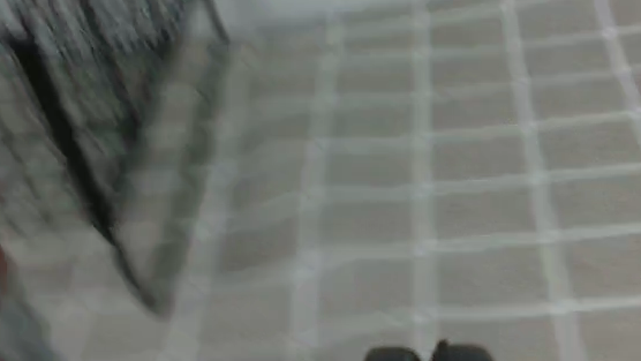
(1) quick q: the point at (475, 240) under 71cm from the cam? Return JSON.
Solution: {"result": true}
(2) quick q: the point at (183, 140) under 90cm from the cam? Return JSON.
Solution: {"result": true}
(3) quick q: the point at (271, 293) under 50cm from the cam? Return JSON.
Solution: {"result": true}
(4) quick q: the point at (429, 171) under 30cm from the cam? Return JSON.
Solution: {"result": false}
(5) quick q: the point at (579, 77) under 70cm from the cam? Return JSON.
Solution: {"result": true}
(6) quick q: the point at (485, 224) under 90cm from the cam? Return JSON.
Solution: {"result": true}
